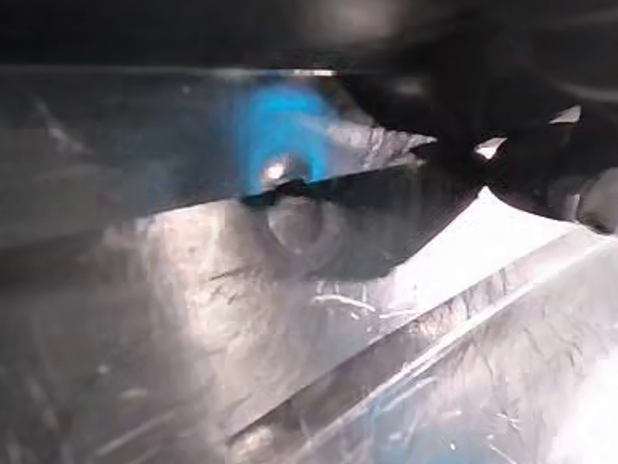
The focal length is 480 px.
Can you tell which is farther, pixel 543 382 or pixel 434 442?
pixel 543 382

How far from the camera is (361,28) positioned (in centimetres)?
7.0

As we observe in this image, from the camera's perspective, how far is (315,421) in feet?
0.25

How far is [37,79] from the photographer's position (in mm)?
65

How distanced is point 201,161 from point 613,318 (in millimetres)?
128

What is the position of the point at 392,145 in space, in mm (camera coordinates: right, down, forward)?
(17, -18, 97)

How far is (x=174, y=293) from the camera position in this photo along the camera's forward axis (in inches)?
2.73

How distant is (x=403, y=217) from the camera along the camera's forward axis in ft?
0.32

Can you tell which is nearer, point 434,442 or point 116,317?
point 116,317

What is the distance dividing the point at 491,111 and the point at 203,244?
0.195 feet

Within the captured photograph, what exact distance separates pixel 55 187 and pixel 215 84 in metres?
0.03

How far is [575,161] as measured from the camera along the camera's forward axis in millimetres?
74

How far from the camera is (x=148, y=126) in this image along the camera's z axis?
0.07 meters

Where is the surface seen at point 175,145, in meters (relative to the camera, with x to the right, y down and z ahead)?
(-0.019, -0.013, 0.072)

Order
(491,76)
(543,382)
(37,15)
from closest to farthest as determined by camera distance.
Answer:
(37,15) → (491,76) → (543,382)

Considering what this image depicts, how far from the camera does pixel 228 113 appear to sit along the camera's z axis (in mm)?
77

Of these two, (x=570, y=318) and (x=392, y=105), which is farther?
(x=570, y=318)

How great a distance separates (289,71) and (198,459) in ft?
0.20

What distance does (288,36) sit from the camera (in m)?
0.07

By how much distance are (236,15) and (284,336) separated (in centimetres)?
4.7

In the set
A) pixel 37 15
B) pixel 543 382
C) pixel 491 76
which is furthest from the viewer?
pixel 543 382

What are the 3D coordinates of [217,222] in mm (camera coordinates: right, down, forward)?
(-13, -1, 74)
